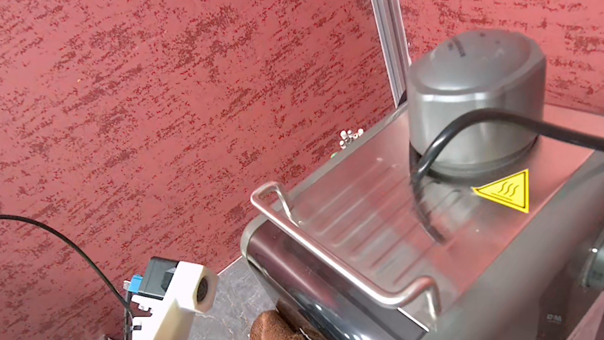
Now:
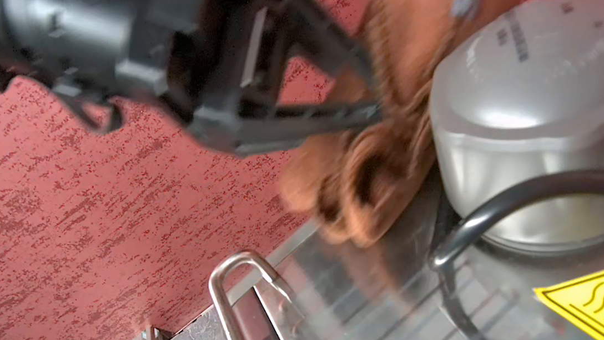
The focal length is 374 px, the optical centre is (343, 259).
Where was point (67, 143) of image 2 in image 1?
[36, 149]
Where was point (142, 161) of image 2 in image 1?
[109, 170]
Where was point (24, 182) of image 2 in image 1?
out of view
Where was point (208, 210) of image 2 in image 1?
[169, 219]
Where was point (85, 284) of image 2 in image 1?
[40, 291]
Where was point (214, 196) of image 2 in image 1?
[176, 206]
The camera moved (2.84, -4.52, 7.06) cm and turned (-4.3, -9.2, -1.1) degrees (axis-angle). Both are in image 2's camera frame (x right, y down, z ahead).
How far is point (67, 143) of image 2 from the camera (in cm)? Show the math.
Match in image 1: (36, 149)
Lens distortion: small, but non-square pixels can throw off triangulation
Depth: about 47.6 cm
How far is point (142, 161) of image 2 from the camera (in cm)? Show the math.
Match in image 1: (109, 170)
Lens distortion: small, but non-square pixels can throw off triangulation
Depth: about 52.5 cm
